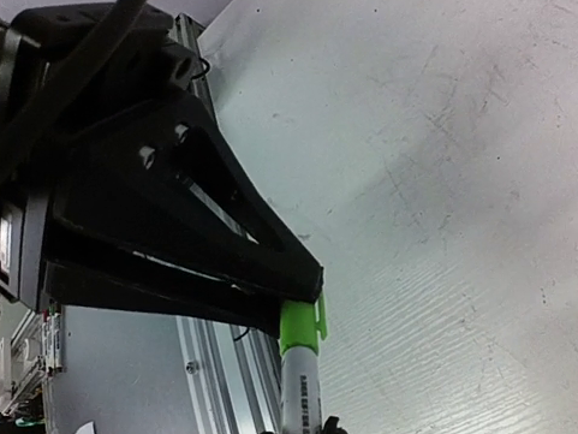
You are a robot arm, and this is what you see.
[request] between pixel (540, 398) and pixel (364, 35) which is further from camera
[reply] pixel (364, 35)
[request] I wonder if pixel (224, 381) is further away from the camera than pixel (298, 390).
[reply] yes
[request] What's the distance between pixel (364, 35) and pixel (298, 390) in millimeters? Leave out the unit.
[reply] 314
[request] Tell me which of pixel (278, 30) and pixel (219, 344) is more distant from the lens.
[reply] pixel (278, 30)
